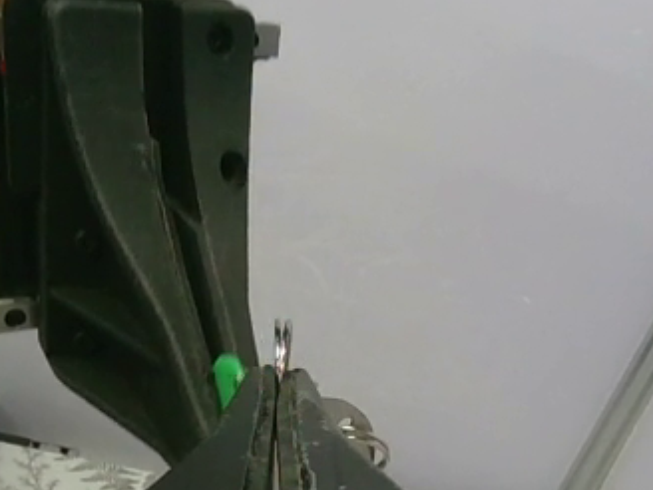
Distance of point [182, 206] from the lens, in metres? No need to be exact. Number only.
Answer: 0.19
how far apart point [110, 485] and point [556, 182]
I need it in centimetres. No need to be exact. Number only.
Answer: 56
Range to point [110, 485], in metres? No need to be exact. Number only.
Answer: 0.74
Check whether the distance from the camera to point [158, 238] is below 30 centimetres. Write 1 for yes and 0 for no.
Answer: 1
